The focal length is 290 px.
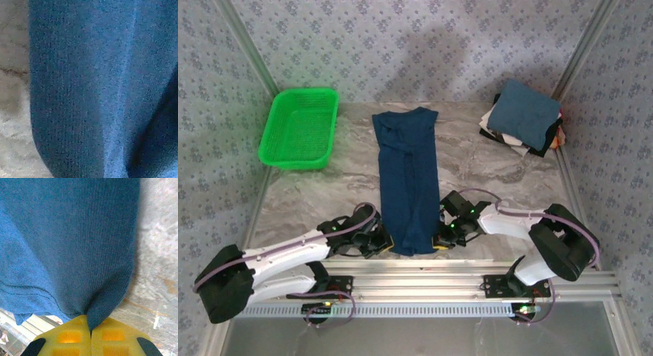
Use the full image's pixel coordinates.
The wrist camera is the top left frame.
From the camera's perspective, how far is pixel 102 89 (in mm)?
105

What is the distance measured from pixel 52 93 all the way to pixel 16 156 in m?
0.031

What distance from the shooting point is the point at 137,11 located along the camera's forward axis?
10.7 centimetres

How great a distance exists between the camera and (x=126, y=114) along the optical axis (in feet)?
0.409

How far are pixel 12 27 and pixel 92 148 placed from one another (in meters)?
0.044

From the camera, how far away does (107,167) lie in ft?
0.405

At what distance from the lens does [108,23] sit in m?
0.097

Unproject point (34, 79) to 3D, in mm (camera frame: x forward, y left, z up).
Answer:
(89, 17, 3)

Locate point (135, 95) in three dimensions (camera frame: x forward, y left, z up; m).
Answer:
(0.124, -0.020, -0.003)

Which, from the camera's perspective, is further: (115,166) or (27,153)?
(115,166)

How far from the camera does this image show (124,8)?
0.327 ft

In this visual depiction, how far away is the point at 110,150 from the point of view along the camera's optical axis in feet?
0.397

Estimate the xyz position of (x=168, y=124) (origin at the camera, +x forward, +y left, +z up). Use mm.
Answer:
(137, -37, -17)

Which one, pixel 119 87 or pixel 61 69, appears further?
pixel 119 87

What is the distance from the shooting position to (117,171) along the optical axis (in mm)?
132

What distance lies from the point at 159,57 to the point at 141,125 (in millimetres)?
33

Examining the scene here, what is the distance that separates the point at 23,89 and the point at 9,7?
26 millimetres

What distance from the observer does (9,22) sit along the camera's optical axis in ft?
0.273

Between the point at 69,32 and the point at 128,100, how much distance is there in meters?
0.047

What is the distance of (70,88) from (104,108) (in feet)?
0.078
